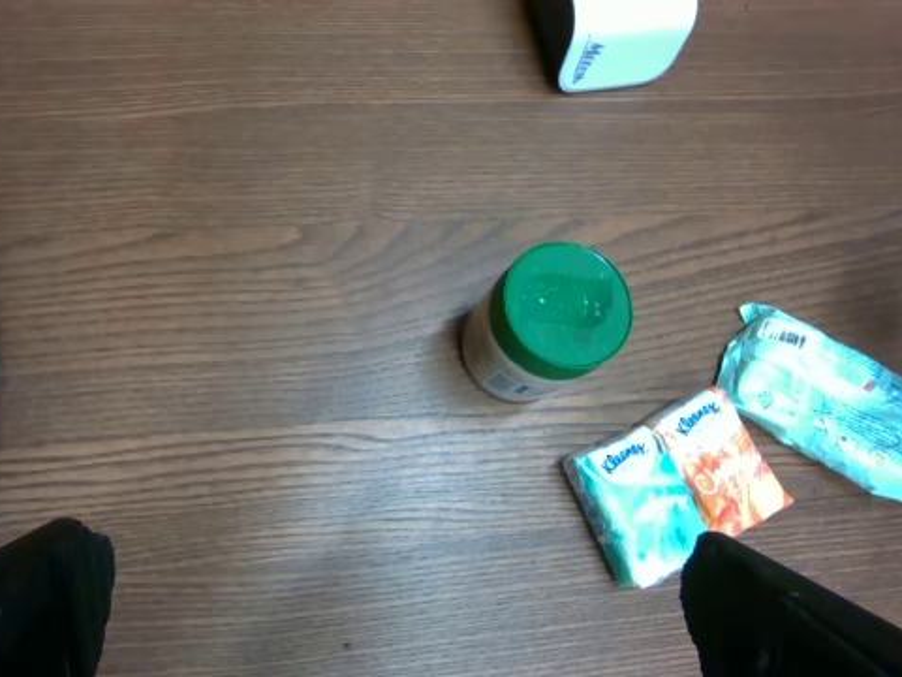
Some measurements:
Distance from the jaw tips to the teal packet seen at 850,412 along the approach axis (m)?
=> 0.233 meters.
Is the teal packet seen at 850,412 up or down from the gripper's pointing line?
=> Down.
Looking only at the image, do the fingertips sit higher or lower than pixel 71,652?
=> Higher.
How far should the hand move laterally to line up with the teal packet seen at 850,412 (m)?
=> Right: 0.271 meters.
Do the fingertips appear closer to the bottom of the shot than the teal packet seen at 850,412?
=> Yes.
